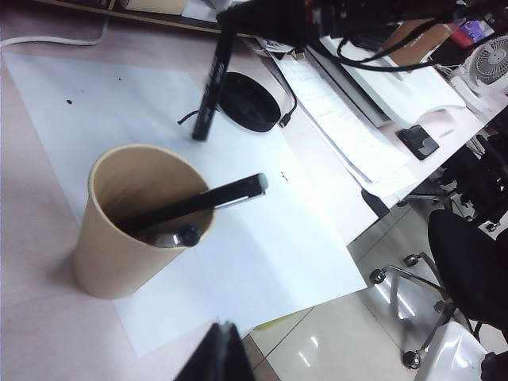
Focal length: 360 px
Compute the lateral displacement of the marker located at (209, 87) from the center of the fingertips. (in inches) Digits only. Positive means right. -1.8
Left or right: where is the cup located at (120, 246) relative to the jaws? left
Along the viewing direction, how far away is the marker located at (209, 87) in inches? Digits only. 14.3
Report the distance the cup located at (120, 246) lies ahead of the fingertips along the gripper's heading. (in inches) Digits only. 3.5
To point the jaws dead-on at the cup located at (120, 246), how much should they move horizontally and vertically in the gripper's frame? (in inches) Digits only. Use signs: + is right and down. [-2.6, 1.5]
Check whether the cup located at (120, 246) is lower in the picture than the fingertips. no
